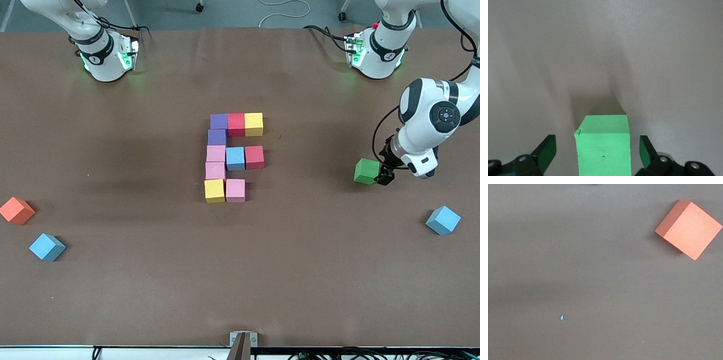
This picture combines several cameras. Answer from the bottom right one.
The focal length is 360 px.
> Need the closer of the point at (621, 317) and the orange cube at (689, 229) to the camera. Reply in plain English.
Of the point at (621, 317) and the orange cube at (689, 229), the shallower in depth is the orange cube at (689, 229).
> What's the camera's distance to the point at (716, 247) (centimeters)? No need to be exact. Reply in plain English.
The z-distance from the camera to the point at (716, 247) is 59cm.
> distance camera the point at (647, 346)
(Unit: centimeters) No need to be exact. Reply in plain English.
The point at (647, 346) has a depth from the camera of 62cm.
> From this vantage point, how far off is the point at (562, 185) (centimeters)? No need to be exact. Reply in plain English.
The point at (562, 185) appears at a camera distance of 54cm.
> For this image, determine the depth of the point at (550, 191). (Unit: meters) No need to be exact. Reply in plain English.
From the lens, the point at (550, 191) is about 0.54m away.
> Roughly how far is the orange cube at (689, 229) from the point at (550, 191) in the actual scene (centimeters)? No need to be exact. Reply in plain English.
The point at (550, 191) lies at a distance from the orange cube at (689, 229) of about 21cm.
